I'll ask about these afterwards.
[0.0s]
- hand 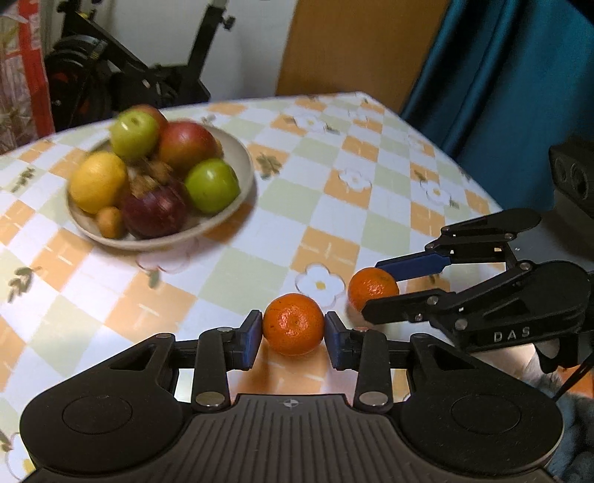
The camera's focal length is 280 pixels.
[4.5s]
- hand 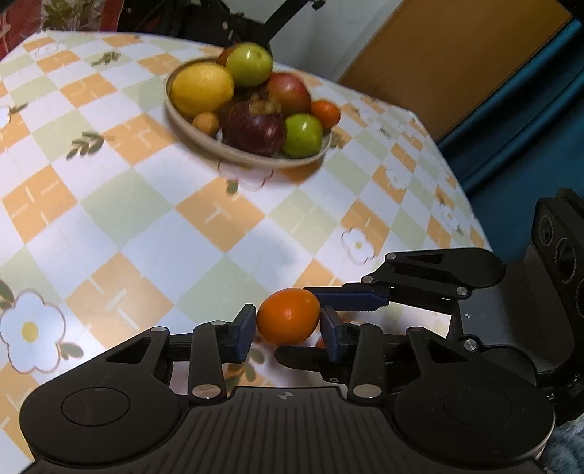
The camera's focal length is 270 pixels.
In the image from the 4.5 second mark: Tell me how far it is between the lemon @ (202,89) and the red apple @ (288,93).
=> approximately 8.9 cm
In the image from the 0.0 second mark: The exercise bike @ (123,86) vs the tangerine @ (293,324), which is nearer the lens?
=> the tangerine
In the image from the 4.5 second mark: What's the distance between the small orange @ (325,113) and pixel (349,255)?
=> approximately 15.6 cm
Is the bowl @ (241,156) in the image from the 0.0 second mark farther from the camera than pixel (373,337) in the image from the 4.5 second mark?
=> yes
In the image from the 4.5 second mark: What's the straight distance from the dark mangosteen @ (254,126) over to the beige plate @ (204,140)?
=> approximately 4.3 cm
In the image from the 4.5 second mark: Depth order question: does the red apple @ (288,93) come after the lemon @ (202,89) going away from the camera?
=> yes
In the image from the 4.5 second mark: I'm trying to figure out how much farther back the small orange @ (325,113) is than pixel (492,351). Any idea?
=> approximately 16.8 cm
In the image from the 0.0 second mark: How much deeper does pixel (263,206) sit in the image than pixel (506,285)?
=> approximately 15.1 cm
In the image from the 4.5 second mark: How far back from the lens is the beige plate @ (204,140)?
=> approximately 20.8 cm
